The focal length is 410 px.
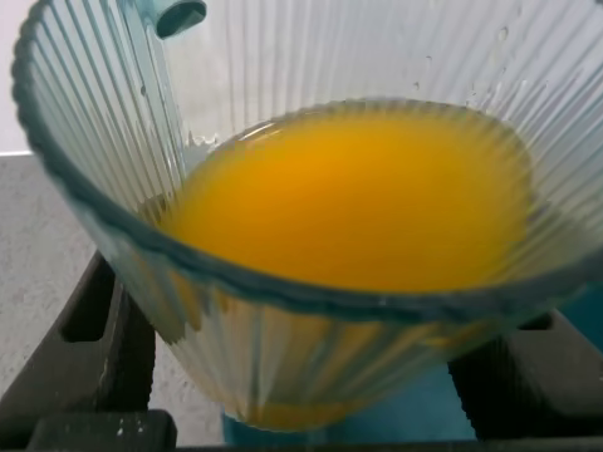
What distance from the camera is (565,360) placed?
0.251 feet

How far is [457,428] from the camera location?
0.26 m

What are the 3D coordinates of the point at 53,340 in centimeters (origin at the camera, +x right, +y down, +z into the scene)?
(-4.6, 2.2, 7.1)

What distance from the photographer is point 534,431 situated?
7.3cm

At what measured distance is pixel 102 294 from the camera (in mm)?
82

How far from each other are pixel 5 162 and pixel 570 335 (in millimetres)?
611

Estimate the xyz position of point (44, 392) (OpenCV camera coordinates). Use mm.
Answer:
(-43, 28, 64)

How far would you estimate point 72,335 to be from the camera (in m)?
0.07

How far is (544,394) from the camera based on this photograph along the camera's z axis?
0.07 meters

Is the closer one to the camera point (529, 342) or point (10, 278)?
point (529, 342)

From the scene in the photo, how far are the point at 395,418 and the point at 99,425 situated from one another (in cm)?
24.1

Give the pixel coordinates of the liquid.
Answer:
(352,195)

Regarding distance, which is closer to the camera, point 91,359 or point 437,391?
point 91,359

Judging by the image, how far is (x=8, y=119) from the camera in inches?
17.71

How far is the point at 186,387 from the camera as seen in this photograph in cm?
29.4

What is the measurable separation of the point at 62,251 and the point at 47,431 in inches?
15.39

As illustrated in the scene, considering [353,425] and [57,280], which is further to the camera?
[57,280]
